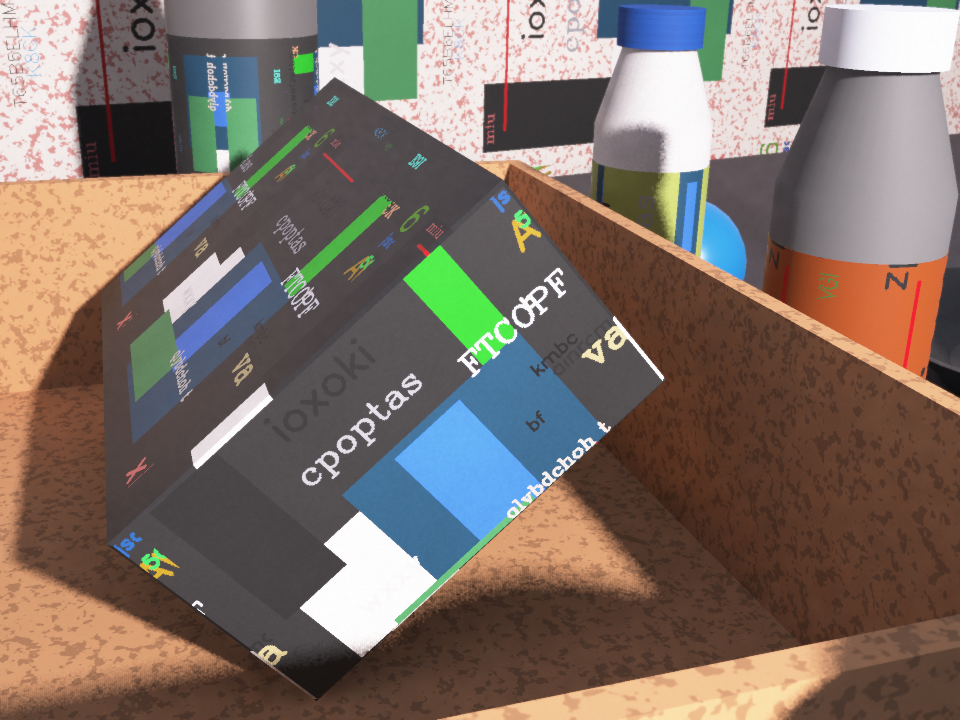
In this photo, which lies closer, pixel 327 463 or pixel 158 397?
pixel 327 463

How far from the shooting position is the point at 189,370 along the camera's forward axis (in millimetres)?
238

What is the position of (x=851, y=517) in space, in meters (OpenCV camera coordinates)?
(0.077, 0.033, 0.227)

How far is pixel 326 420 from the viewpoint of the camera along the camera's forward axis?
20.5 centimetres

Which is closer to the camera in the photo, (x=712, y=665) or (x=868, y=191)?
(x=712, y=665)

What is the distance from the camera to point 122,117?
61.6 centimetres

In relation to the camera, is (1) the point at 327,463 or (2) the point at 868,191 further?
(2) the point at 868,191

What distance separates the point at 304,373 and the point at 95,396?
0.659ft

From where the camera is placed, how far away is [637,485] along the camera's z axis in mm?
322

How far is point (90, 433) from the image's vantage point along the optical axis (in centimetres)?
34.7

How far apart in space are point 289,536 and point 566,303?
7.0 cm

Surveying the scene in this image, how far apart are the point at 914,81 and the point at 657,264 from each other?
0.264ft

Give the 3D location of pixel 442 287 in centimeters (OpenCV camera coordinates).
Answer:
(-0.7, -1.4, 20.3)

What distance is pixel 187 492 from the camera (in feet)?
0.662

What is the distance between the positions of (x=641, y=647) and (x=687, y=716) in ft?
0.432

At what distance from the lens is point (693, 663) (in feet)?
0.796

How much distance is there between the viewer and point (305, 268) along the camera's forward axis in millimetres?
236
